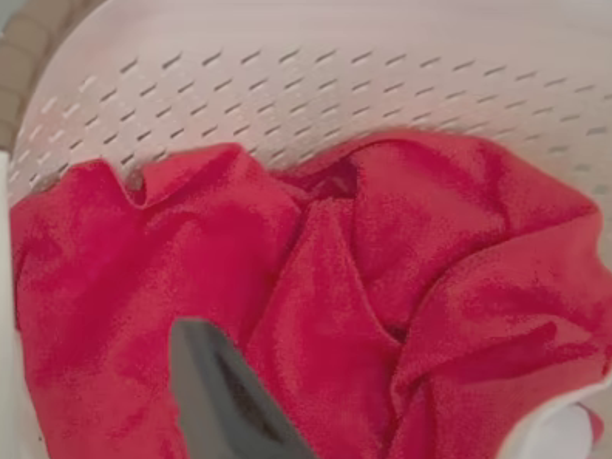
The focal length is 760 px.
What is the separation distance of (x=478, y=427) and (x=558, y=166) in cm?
10.9

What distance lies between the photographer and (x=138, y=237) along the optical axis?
260 mm

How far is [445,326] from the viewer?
0.26m

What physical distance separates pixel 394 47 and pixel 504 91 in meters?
0.05

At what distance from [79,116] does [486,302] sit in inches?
5.50

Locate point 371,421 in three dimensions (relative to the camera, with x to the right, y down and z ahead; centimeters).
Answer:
(2.0, 6.1, 25.8)

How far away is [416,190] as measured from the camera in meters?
0.28

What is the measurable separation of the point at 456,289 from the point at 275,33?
103mm

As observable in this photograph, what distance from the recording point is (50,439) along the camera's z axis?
9.38 inches

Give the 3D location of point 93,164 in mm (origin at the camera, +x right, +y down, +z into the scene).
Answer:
(-69, -23, 249)

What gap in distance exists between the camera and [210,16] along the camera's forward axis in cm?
19.7

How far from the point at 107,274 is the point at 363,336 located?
0.09 m

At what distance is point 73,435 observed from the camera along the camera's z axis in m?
0.24

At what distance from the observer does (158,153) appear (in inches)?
10.40

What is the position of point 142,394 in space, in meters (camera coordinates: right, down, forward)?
(-0.051, 0.054, 0.245)

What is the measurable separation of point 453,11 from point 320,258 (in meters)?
0.09

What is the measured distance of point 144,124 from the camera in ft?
0.79

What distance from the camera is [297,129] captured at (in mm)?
278
